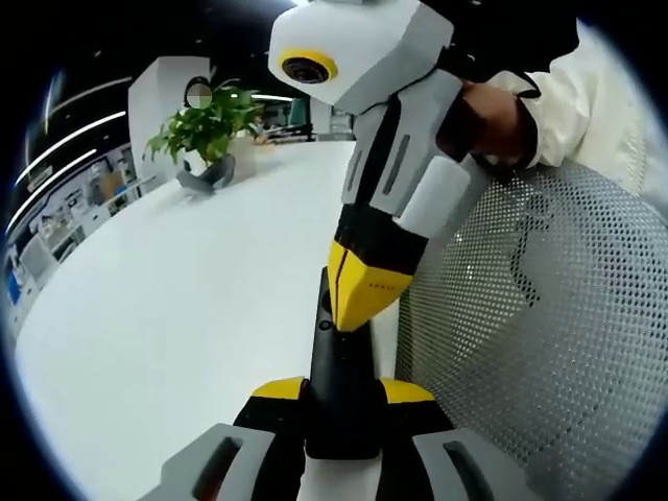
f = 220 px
The white table at pixel [188, 303] is it farther from camera than the black remote control at pixel [340, 381]?
Answer:
Yes.
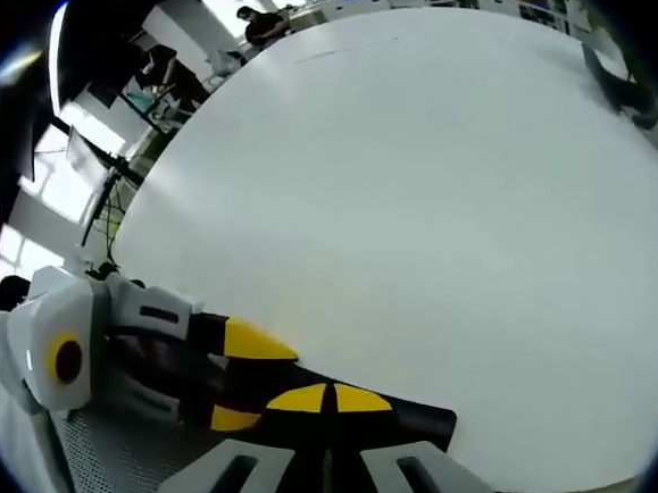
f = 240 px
The point at [364, 391] is it farther from camera than the wide white smooth table at pixel [416, 206]?
Answer:
No.
